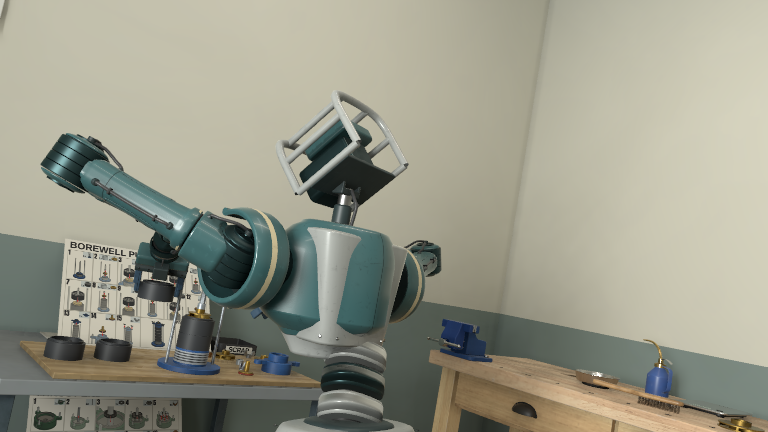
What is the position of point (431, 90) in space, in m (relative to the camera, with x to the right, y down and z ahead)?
(0.199, -0.526, 2.653)

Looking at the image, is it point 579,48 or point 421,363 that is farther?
point 579,48

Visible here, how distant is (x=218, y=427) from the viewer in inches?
80.71

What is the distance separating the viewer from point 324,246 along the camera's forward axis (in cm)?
114.4

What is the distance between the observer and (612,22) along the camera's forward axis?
9.324ft

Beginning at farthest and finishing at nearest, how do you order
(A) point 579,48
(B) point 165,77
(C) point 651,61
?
(A) point 579,48 → (C) point 651,61 → (B) point 165,77

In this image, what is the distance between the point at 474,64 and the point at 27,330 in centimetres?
201.1

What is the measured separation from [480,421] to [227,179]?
167.1cm

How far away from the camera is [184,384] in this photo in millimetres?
1419

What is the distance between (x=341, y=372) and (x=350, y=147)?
1.375 ft

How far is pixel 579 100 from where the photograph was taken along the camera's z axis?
2892 mm

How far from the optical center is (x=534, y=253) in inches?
114.56

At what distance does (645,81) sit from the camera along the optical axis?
266.0 cm

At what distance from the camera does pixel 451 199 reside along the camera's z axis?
2.754m

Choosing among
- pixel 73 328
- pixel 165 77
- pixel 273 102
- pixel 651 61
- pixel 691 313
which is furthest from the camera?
pixel 651 61

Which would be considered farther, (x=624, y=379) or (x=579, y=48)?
(x=579, y=48)

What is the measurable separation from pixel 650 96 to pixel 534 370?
4.054 feet

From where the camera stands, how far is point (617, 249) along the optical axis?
2603 mm

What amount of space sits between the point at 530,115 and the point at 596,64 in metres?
0.384

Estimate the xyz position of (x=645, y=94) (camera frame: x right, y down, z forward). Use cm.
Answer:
(109.3, -50.8, 264.8)

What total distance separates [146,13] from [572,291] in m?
1.965

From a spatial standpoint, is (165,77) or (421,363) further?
(421,363)

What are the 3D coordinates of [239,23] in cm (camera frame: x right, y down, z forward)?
(-47.6, -63.4, 208.7)
